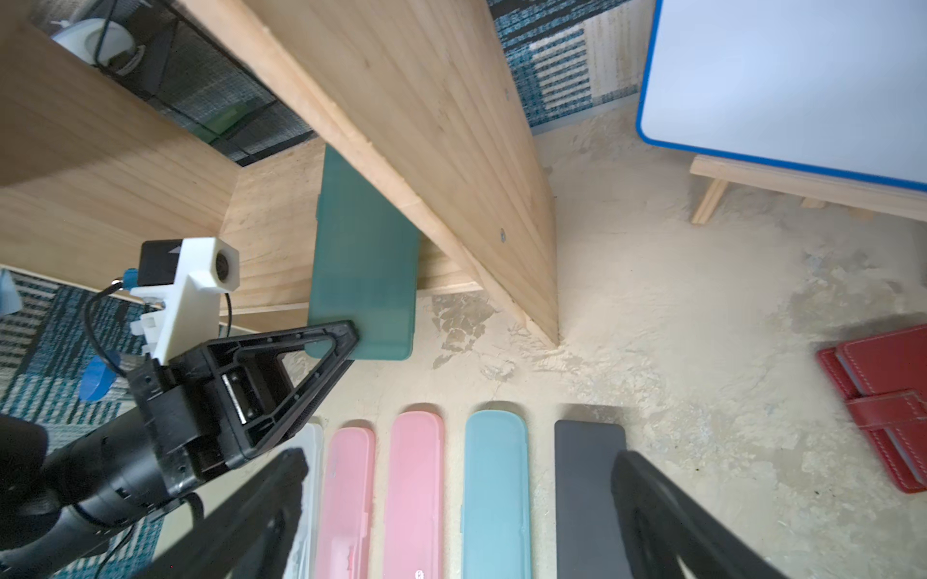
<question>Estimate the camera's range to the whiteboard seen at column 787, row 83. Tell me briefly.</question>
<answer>The whiteboard appears at a camera distance of 9.8 inches.</answer>
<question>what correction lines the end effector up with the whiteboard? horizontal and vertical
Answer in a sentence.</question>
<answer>To point right at the whiteboard, I need to shift 9.8 inches right and 4.2 inches up.</answer>
